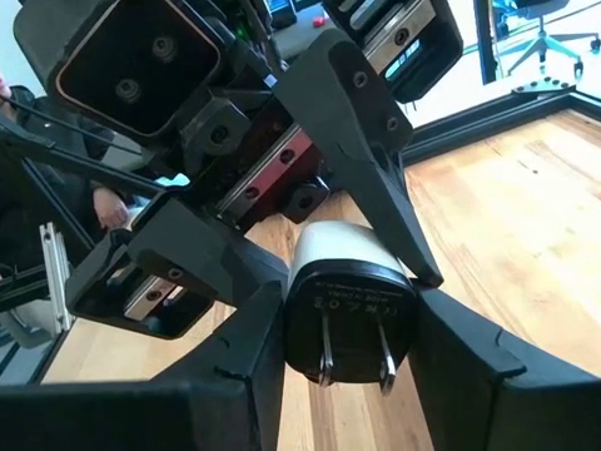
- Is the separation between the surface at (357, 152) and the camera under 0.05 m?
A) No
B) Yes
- A
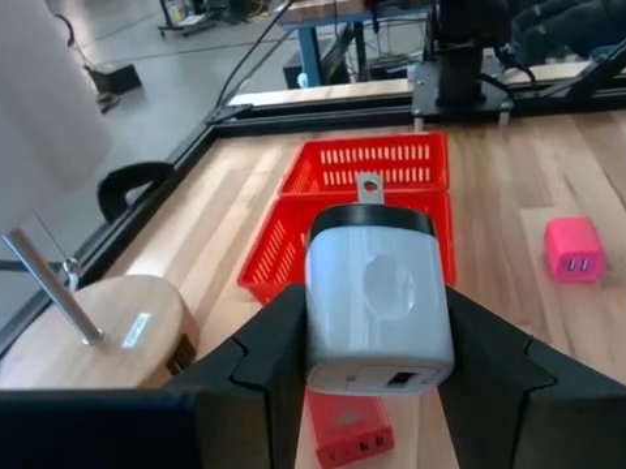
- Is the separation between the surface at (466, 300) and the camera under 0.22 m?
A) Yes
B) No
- A
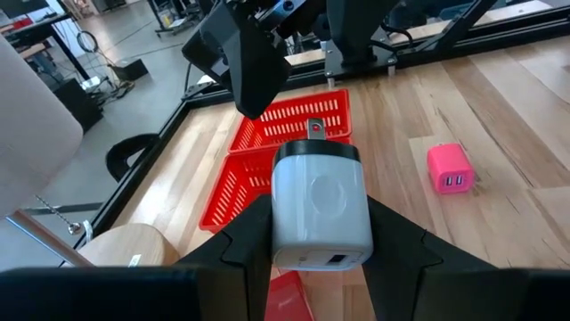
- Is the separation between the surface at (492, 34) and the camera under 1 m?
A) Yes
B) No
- A
